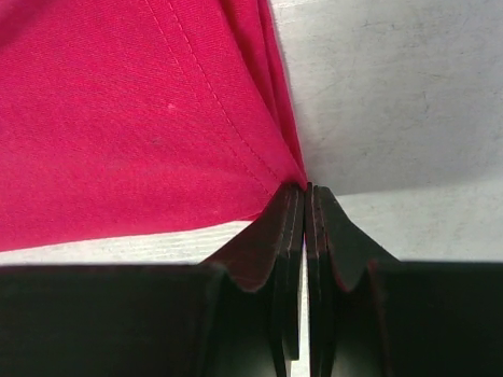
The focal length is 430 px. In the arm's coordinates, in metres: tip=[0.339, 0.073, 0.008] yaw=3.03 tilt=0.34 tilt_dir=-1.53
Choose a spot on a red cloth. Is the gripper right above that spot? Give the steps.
Red cloth: at (127, 109)
Where the gripper would land: (298, 183)
Gap right in the picture ~ -0.056 m
Gap up in the picture ~ 0.028 m
Picture right, in the arm's axes = (cos(yaw), sin(yaw)) = (cos(3.03), sin(3.03)) = (-0.994, 0.111)
Picture up, in the arm's axes = (-sin(yaw), cos(yaw)) = (-0.111, -0.994)
Move = gap right * picture right + gap up * picture up = -0.056 * (-0.994, 0.111) + 0.028 * (-0.111, -0.994) = (0.053, -0.034) m
Goal = tip + move = (0.339, 0.073) + (0.053, -0.034) = (0.392, 0.039) m
Distance to move = sqrt(0.053**2 + (-0.034)**2) = 0.063 m
Lined up (within 0.02 m)? 0.063 >= 0.02, so no
